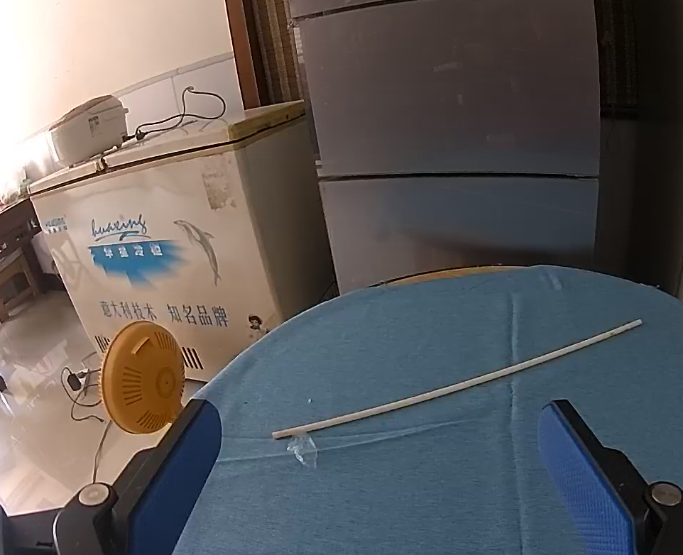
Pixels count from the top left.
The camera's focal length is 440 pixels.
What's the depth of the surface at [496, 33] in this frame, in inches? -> about 24.6 in
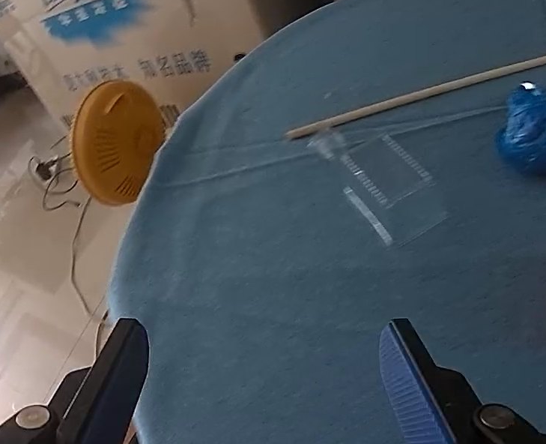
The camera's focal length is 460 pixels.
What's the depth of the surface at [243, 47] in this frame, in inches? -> about 43.8 in
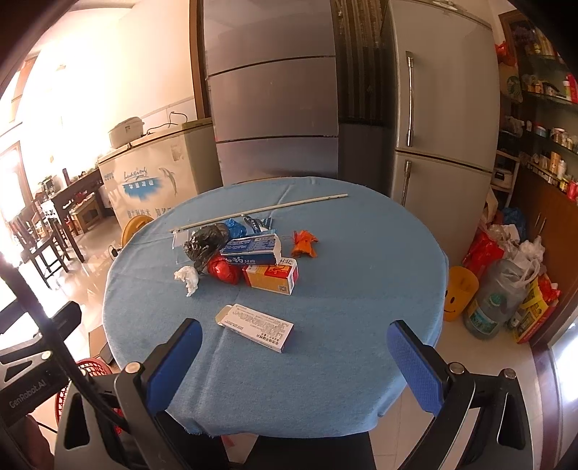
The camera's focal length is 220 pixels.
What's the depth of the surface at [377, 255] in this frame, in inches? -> about 17.2 in
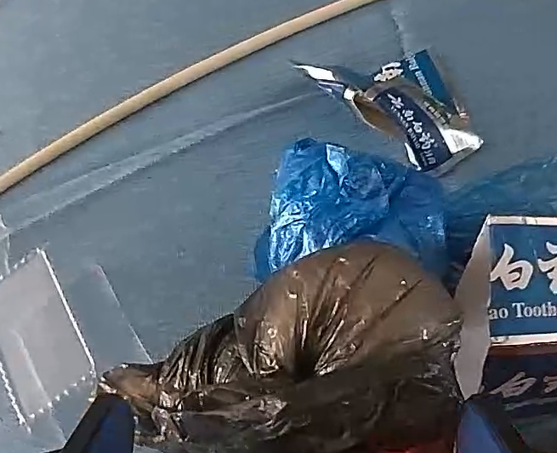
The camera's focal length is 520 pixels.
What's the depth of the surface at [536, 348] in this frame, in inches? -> about 5.3 in
